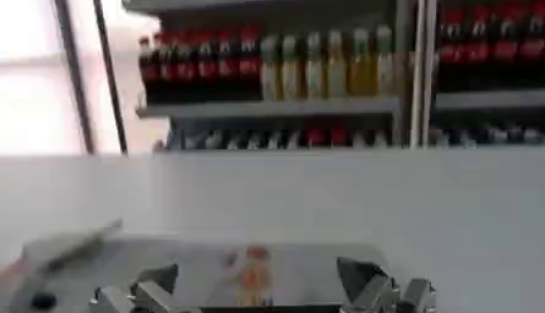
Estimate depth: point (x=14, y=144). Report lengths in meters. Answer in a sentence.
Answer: The image puts point (x=14, y=144) at a depth of 2.42 meters.
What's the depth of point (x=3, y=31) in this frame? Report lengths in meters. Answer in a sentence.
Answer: The range from the camera to point (x=3, y=31) is 2.17 meters.
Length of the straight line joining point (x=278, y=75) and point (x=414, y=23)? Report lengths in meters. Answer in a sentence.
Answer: In the real scene, point (x=278, y=75) and point (x=414, y=23) are separated by 0.42 meters, point to point.
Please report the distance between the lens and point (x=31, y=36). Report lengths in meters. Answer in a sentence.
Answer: The z-distance from the camera to point (x=31, y=36) is 2.15 meters.
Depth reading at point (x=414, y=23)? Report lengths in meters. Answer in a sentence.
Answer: Point (x=414, y=23) appears at a camera distance of 1.16 meters.
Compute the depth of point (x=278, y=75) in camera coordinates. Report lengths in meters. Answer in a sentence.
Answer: Measured from the camera, point (x=278, y=75) is 1.33 meters away.
